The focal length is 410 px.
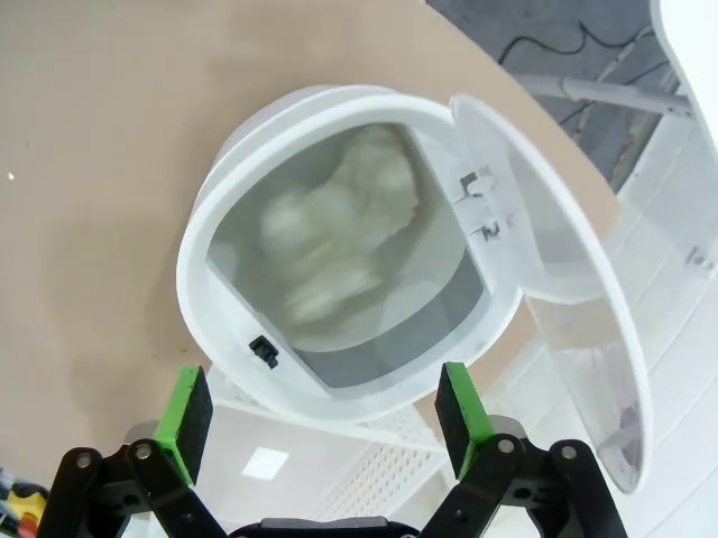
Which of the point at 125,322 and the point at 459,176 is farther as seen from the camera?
the point at 125,322

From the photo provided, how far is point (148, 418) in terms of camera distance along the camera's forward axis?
32.4cm

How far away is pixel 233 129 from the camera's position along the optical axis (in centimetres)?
23.4

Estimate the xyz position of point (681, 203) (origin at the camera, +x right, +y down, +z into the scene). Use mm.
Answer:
(1174, -277, 1140)

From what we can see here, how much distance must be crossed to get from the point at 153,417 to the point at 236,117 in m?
0.267

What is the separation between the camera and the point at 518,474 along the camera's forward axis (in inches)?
3.47

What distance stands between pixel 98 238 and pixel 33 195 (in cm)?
6.0

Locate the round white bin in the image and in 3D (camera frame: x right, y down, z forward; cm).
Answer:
(196, 252), at (-5.4, -0.9, 13.0)

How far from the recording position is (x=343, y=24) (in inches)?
8.59

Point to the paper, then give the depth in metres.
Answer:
[338,224], 0.266 metres

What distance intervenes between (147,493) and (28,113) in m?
0.255

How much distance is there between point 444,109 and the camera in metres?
0.126

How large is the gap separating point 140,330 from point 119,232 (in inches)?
3.16

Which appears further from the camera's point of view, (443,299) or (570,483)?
(443,299)

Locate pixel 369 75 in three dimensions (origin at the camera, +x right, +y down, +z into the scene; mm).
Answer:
(7, -130, 239)

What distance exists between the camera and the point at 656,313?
1107 mm

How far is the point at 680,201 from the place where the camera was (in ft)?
3.762

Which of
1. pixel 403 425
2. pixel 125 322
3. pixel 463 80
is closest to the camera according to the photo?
pixel 463 80

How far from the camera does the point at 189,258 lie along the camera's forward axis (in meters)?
0.128
